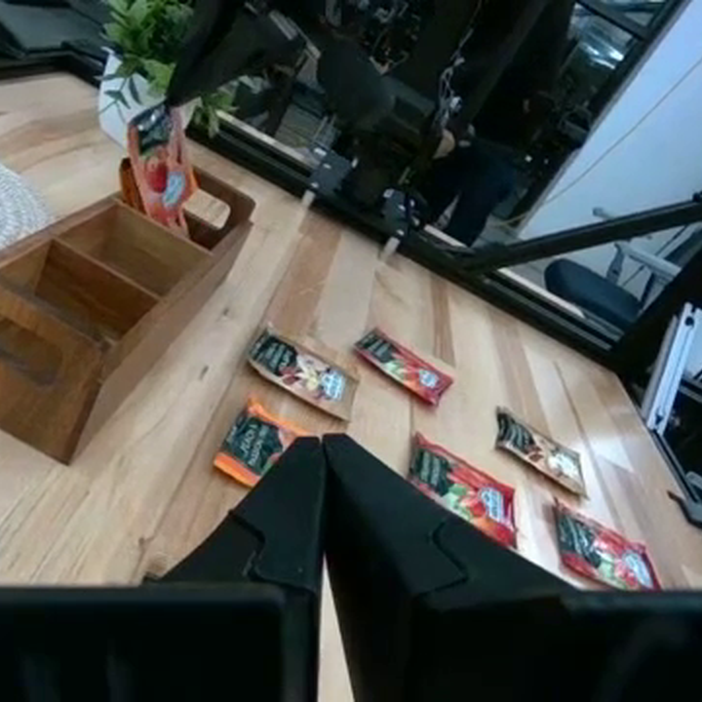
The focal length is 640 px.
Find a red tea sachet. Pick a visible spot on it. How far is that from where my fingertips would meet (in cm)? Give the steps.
Where the fingertips would meet: pixel (325, 467), depth ≈ 11.0 cm
Red tea sachet: pixel (472, 496), depth ≈ 39.0 cm
Forward = object depth - fingertip depth = 39.0 - 11.0 = 28.0 cm
Right of the fingertips ≈ 11.7 cm
Down from the fingertips ≈ 6.7 cm
Distance = sqrt(forward^2 + right^2 + down^2) = sqrt(28.0^2 + 11.7^2 + 6.7^2) = 31.1 cm
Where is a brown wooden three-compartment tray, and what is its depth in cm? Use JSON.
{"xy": [57, 318], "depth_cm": 24.2}
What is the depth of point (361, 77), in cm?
33.3
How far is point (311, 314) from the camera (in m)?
0.502
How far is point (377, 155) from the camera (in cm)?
69.4
